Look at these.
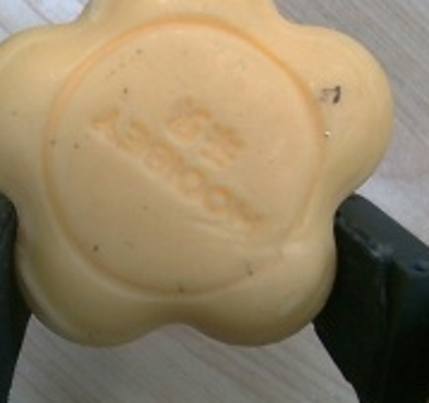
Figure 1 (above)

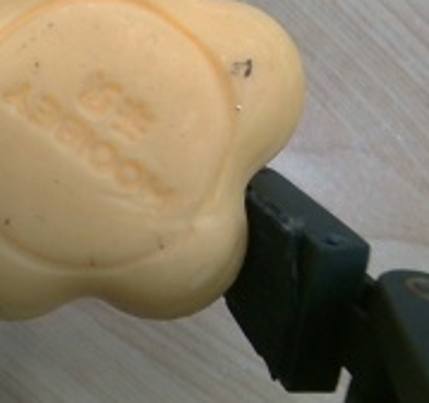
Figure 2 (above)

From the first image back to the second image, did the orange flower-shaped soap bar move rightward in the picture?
no

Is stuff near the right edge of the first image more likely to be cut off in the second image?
no

